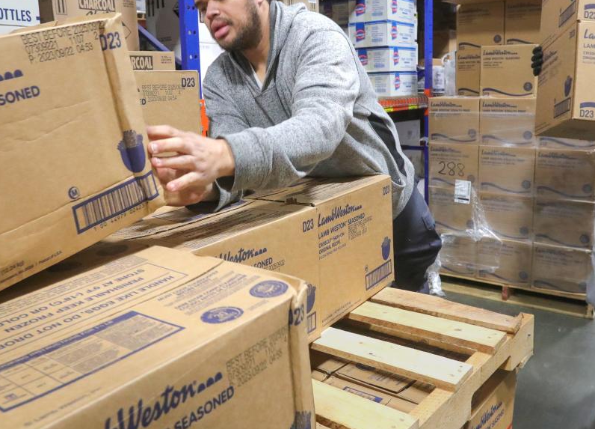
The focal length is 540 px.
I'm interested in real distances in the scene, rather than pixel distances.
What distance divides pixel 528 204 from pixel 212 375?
3330 mm

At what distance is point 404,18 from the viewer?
4205 millimetres

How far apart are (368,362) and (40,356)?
2.80 feet

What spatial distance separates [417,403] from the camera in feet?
4.29

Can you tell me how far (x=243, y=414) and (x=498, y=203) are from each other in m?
3.33

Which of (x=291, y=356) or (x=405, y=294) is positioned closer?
(x=291, y=356)

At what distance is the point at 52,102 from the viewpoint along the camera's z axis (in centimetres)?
85

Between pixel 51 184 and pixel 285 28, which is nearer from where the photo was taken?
pixel 51 184

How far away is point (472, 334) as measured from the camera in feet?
4.58

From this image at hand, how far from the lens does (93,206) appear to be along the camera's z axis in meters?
0.91

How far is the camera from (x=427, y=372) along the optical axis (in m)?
1.25

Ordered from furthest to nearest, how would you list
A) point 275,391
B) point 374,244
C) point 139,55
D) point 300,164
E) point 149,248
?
point 139,55 → point 374,244 → point 300,164 → point 149,248 → point 275,391

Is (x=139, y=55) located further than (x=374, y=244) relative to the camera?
Yes

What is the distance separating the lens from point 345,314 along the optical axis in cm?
152

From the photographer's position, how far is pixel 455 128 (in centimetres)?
381

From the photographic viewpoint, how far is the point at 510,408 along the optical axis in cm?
164

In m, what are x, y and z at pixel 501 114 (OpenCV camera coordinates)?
(1.40, -0.69, 3.55)

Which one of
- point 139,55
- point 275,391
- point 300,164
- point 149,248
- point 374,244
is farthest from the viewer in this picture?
point 139,55

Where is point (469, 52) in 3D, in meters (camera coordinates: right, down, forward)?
(1.40, -1.32, 4.22)

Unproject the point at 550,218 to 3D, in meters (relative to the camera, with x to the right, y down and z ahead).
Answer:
(1.68, 0.03, 3.43)

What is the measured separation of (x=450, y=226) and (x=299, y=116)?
2917 mm

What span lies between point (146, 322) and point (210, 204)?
2.15ft

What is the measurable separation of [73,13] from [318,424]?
2090 millimetres
